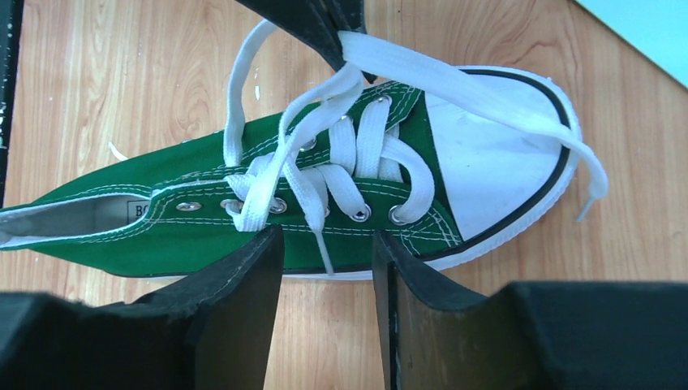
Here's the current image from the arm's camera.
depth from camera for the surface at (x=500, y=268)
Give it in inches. ~6.6 in.
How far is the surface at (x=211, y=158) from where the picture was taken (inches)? ~6.3 in.
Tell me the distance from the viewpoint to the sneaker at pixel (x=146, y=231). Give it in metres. ~0.157 m.
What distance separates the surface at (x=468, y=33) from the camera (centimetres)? ~18.2 cm.
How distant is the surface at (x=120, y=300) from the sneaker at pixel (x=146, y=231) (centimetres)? ~10.3 cm.
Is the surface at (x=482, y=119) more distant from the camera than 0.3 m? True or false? False.
